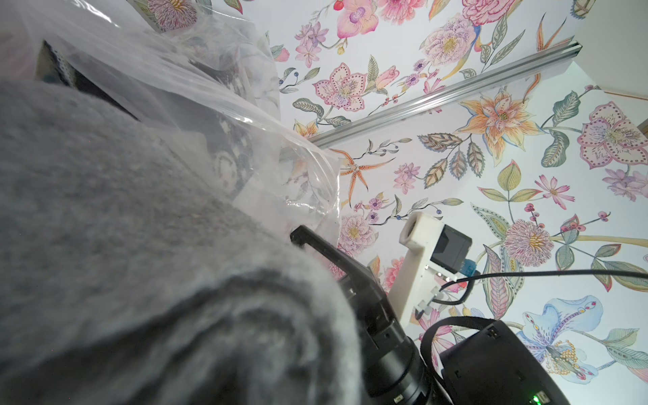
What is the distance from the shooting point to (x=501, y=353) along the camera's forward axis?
0.16m

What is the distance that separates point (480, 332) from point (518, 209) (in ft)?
1.74

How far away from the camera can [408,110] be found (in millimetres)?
742

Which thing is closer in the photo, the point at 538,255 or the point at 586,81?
the point at 538,255

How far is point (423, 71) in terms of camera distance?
0.66m

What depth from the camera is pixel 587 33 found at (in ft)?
1.99

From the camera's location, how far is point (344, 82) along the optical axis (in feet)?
2.15

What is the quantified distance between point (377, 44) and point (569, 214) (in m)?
0.59

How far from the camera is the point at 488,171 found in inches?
24.21

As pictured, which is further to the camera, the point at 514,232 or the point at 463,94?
the point at 463,94

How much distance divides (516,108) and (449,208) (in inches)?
13.55

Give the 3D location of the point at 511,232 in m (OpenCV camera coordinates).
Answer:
(0.462, 0.077, 0.549)

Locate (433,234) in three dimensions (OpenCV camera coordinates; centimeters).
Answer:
(8.5, 2.6, 17.2)

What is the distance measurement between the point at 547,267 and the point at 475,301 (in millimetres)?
169

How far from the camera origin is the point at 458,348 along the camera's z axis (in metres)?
0.18

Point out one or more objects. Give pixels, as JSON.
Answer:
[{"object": "blanket", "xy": [122, 227]}]

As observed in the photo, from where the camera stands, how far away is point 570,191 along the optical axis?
0.54 metres

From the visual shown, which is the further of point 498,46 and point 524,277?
point 498,46
